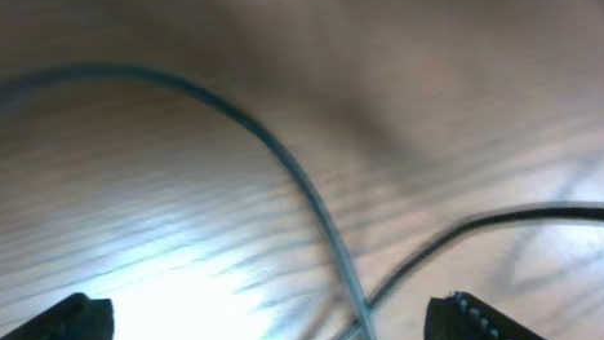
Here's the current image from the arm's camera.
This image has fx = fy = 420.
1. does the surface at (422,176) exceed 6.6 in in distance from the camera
Yes
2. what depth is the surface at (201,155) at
That's 166 mm.
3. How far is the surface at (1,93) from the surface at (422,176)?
About 182 mm apart.
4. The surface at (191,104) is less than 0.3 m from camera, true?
Yes
